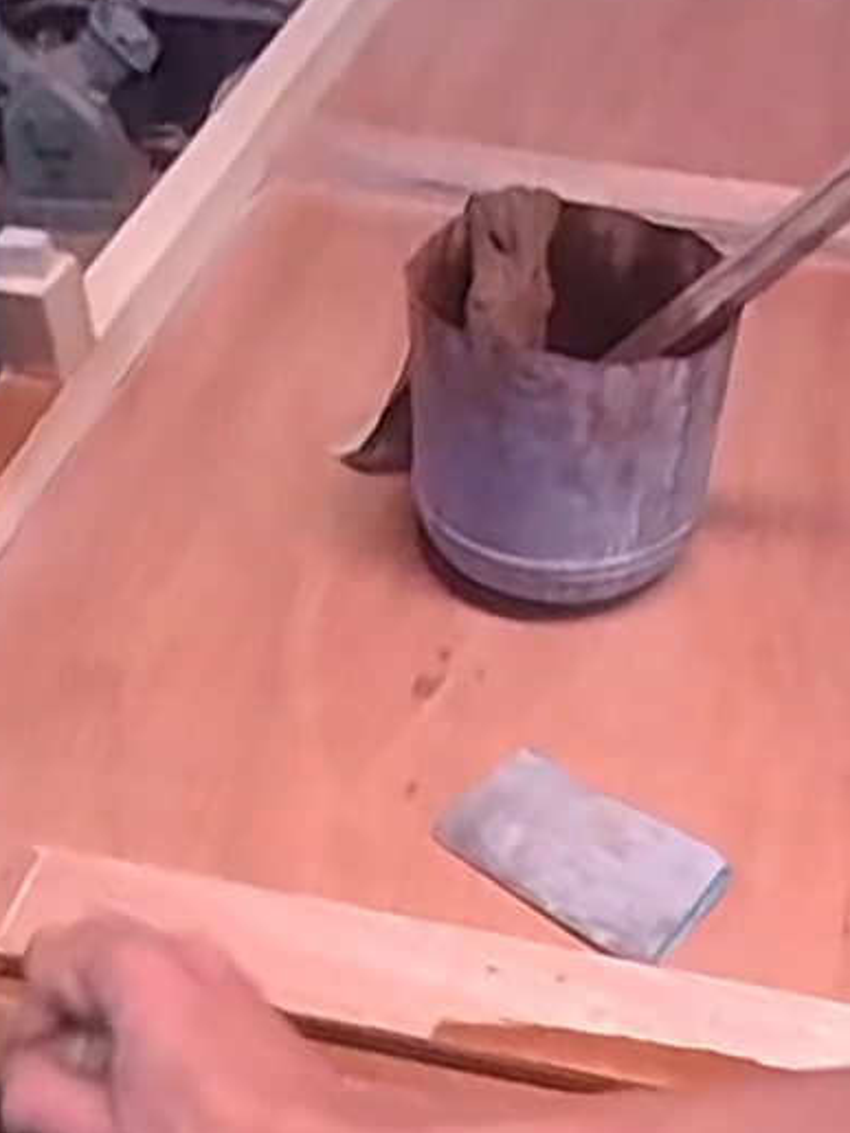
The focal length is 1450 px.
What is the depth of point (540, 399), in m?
0.634
